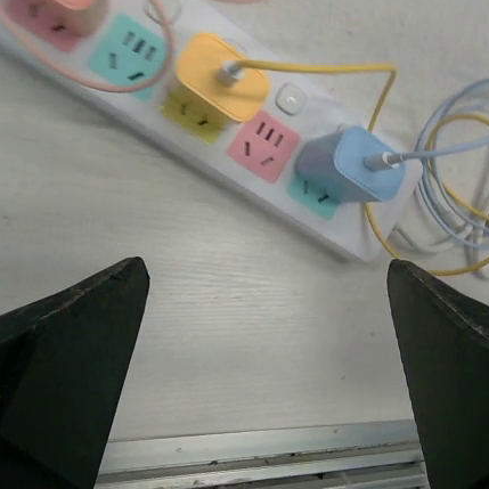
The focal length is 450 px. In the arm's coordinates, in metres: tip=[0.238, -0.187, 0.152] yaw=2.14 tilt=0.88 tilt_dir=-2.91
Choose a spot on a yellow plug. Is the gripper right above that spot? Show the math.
Yellow plug: pixel (223, 102)
Where the gripper would land: (193, 232)
Gap right in the picture ≈ 0.002 m
Gap up in the picture ≈ 0.066 m
Picture right, in the arm's axes = (cos(yaw), sin(yaw)) = (cos(2.14), sin(2.14)) = (-0.539, 0.842)
Picture up, in the arm's axes = (-sin(yaw), cos(yaw)) = (-0.842, -0.539)
Move = gap right × picture right + gap up × picture up = 0.002 × (-0.539, 0.842) + 0.066 × (-0.842, -0.539) = (-0.057, -0.034) m
Target = tip + move = (0.238, -0.187) + (-0.057, -0.034) = (0.181, -0.221) m
Length of the move = √((-0.057)² + (-0.034)²) = 0.066 m
Lined up (within 0.02 m)? 0.066 ≥ 0.02, so no
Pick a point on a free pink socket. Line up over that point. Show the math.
Free pink socket: pixel (263, 146)
Where the gripper would land: (193, 232)
Gap right in the picture ≈ 0.035 m
Gap up in the picture ≈ 0.051 m
Picture right, in the arm's axes = (cos(yaw), sin(yaw)) = (cos(2.14), sin(2.14)) = (-0.539, 0.842)
Picture up, in the arm's axes = (-sin(yaw), cos(yaw)) = (-0.842, -0.539)
Move = gap right × picture right + gap up × picture up = 0.035 × (-0.539, 0.842) + 0.051 × (-0.842, -0.539) = (-0.062, 0.002) m
Target = tip + move = (0.238, -0.187) + (-0.062, 0.002) = (0.176, -0.185) m
Length of the move = √((-0.062)² + 0.002²) = 0.062 m
Lined up before moving (within 0.02 m)? 0.062 ≥ 0.02, so no
